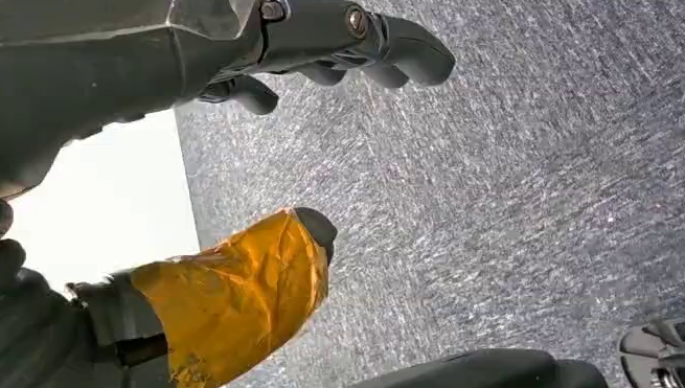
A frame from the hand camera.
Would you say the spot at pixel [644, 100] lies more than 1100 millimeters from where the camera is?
no
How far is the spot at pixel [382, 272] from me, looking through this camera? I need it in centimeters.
77.1 centimeters
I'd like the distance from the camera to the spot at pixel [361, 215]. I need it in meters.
0.809 meters
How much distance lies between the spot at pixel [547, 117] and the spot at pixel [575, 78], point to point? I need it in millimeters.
53 millimeters
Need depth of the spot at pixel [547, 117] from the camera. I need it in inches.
21.9 inches
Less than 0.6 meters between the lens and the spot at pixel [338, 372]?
no
